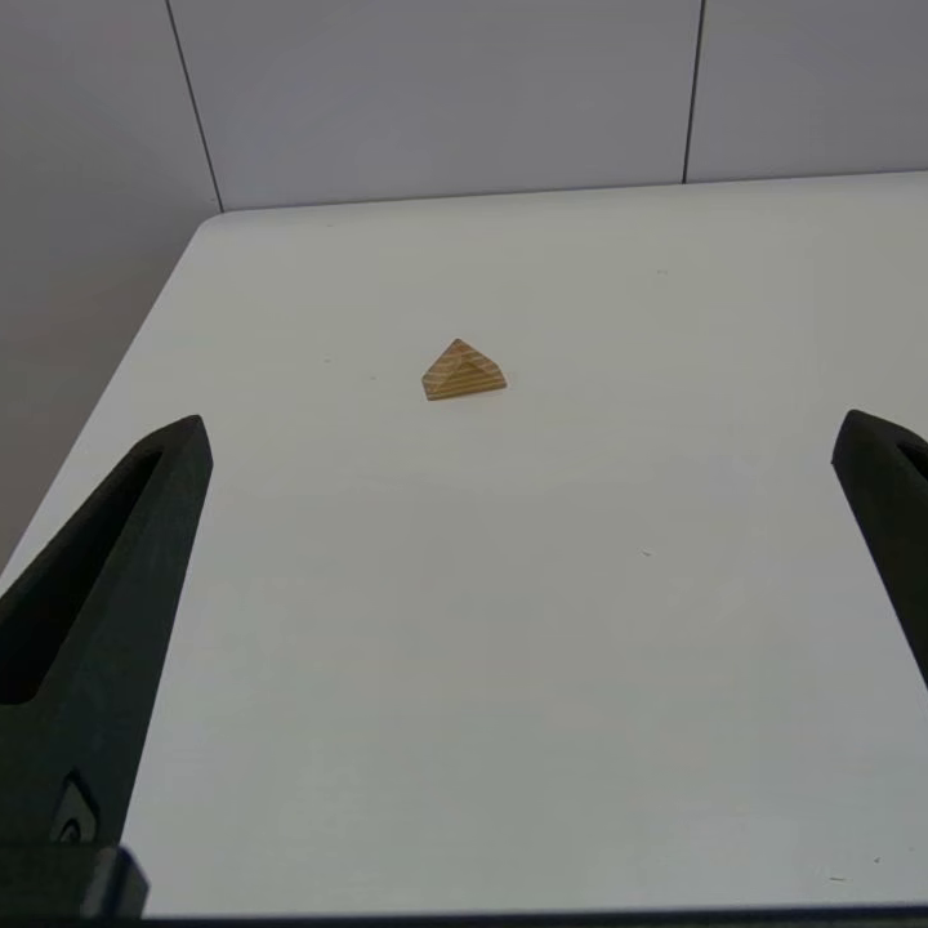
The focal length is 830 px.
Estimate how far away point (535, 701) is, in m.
0.337
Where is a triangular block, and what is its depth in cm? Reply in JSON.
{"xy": [464, 371], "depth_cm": 49.4}
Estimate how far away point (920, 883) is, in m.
0.277
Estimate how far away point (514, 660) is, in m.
0.353
